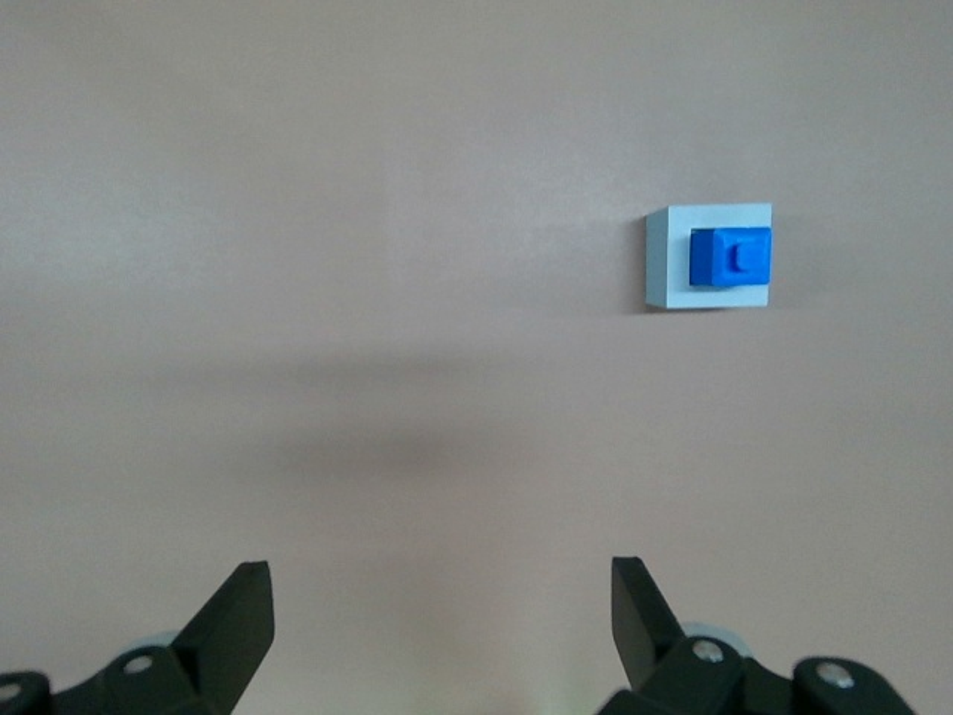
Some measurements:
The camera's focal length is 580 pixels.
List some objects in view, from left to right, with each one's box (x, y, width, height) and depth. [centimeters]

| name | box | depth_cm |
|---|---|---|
| light blue box | [646, 204, 127, 106] | 50.8 |
| blue block | [689, 226, 82, 61] | 45.4 |

